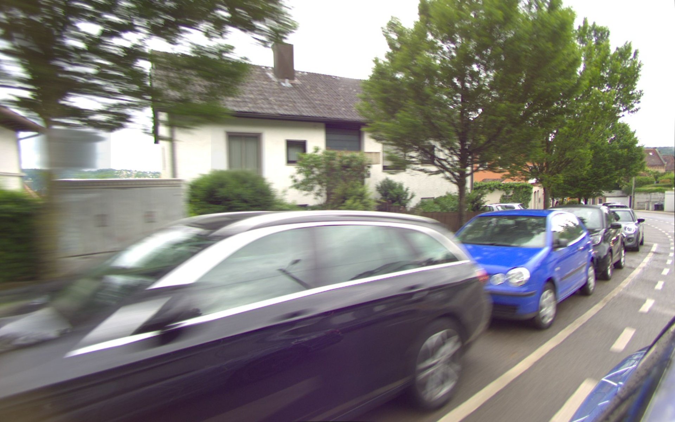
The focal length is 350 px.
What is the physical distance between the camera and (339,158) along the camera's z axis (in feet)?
38.2

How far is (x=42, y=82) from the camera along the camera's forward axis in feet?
10.4

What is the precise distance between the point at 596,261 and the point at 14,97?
845 cm

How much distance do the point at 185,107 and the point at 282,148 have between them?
34.3 feet

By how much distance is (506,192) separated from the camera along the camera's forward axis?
89.5ft

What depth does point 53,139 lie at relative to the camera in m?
3.41

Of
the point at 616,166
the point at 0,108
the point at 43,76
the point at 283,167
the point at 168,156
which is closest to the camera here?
the point at 43,76

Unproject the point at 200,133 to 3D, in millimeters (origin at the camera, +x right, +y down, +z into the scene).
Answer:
(-4929, -2655, 13032)

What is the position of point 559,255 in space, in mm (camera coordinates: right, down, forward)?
(3059, 629, 4712)

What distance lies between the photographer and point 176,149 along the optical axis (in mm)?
12648

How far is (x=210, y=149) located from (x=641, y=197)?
72482 mm

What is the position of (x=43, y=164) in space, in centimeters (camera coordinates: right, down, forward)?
(-282, -40, 340)

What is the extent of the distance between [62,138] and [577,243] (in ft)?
22.4

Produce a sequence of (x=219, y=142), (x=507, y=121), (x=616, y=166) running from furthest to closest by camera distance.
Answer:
(x=616, y=166) > (x=219, y=142) > (x=507, y=121)

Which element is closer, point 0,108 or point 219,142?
point 0,108

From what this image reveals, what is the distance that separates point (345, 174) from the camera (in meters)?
12.0

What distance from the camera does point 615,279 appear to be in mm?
7159

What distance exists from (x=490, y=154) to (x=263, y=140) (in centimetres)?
874

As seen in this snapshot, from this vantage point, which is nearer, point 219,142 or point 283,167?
point 219,142

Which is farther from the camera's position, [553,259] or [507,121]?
[507,121]

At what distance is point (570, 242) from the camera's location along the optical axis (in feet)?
17.1

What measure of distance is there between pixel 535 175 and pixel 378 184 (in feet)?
21.4

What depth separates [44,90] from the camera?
10.9 feet
